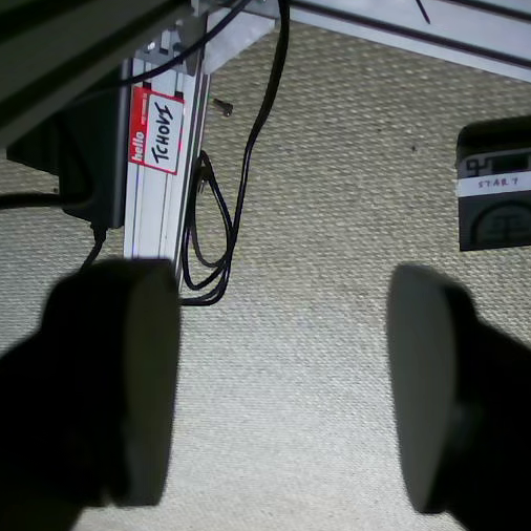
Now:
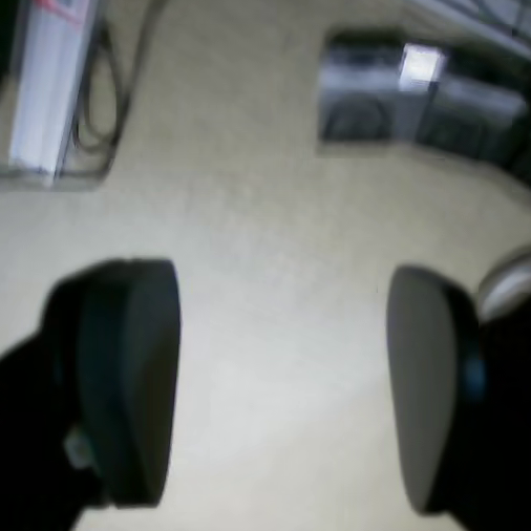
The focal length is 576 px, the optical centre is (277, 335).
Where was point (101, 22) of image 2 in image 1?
[201, 155]
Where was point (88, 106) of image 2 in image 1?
[195, 237]
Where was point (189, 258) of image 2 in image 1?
[316, 369]
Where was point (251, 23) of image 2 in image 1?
[366, 134]
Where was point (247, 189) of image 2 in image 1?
[375, 299]
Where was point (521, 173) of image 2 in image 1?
out of view
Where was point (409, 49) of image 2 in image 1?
out of view
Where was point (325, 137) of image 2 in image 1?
[466, 244]
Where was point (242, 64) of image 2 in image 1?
[359, 177]
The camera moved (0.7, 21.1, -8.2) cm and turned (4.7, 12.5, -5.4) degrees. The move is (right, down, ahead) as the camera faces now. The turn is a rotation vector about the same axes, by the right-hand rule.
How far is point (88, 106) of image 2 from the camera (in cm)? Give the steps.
Same point in image 1: (195, 237)
Lens distortion: small
With the camera's turn undone = (195, 237) rotated by (-4.7, -12.5, 5.4) degrees = (70, 267)
Shift in y = 267 − 106 = 161 px
Pixels from centre = 267 − 335 = -68 px
Depth = (focal length × move down − pixels from centre × move ahead) / shift = (576 × 21.1 − (-68) × (-8.2)) / 161 = (12153.6 − 557.6) / 161 = 11596 / 161 = 72.0 cm
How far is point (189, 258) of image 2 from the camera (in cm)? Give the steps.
Same point in image 1: (316, 369)
Lens distortion: small
With the camera's turn undone = (316, 369) rotated by (-4.7, -12.5, 5.4) degrees = (184, 415)
Shift in y = 415 − 258 = 157 px
Pixels from centre = 415 − 335 = 80 px
Depth = (focal length × move down − pixels from centre × move ahead) / shift = (576 × 21.1 − 80 × (-8.2)) / 157 = (12153.6 − (-656)) / 157 = 12809.6 / 157 = 81.6 cm
